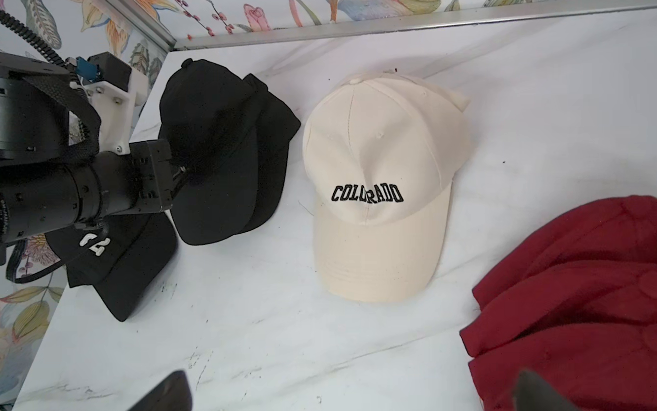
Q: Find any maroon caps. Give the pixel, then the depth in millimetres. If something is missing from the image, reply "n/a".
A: 632,356, 177 millimeters
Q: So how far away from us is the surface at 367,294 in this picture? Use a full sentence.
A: In this image, the depth of the surface at 367,294 is roughly 354 millimeters.
